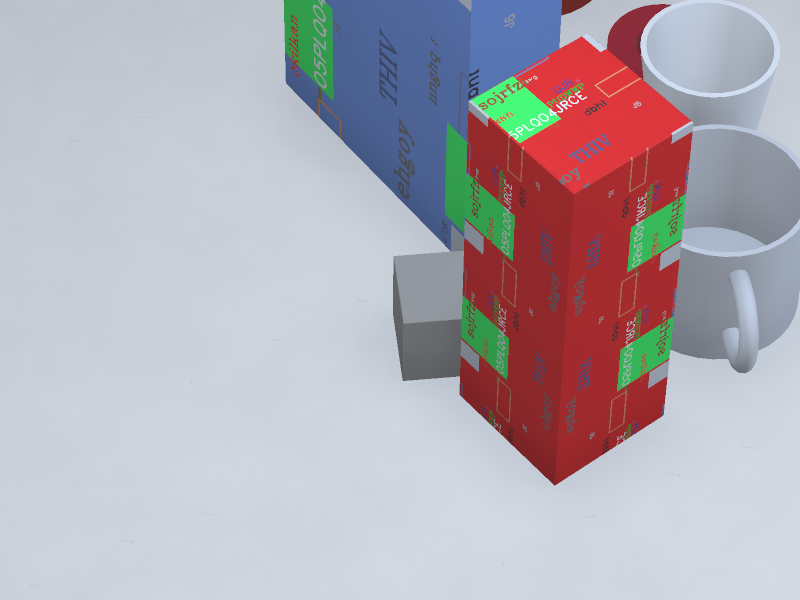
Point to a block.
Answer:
(428, 313)

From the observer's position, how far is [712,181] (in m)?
1.789

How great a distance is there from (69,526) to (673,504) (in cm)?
29.5

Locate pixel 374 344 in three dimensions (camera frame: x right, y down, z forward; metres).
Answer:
(-0.013, 0.023, 1.767)

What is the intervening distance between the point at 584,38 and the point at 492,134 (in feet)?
0.228

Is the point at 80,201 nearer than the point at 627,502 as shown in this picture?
No

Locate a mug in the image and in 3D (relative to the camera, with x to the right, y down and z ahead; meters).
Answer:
[737, 217], at (0.176, -0.043, 1.806)

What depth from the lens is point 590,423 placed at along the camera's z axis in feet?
5.548

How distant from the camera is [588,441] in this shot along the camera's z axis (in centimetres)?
170.1

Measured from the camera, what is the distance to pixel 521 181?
5.187 ft

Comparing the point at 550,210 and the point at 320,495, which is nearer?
the point at 550,210

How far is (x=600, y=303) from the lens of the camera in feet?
5.328

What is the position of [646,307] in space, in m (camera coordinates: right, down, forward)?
(0.118, 0.004, 1.656)

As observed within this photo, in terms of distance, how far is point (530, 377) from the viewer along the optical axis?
167.0 cm

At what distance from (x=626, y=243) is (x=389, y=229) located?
0.240 metres

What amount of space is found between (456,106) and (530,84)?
0.449 feet

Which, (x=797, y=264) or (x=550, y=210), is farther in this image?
(x=797, y=264)

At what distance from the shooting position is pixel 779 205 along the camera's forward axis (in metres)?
1.778

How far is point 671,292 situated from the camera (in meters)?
1.663
